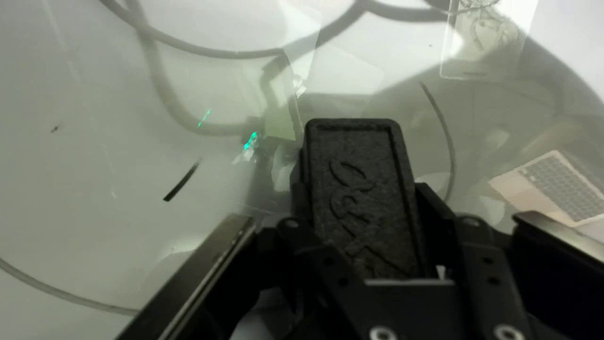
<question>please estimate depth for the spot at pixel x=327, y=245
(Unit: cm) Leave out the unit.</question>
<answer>10.3</answer>
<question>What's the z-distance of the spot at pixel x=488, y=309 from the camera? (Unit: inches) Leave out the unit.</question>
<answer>3.0</answer>
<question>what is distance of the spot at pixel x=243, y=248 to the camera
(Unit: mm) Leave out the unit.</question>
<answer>109</answer>
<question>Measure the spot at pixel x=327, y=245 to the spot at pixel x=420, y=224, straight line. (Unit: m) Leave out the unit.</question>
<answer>0.062</answer>
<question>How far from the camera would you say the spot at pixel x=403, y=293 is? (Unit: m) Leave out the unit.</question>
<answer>0.092</answer>
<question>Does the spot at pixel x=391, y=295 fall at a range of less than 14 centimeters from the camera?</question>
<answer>yep</answer>
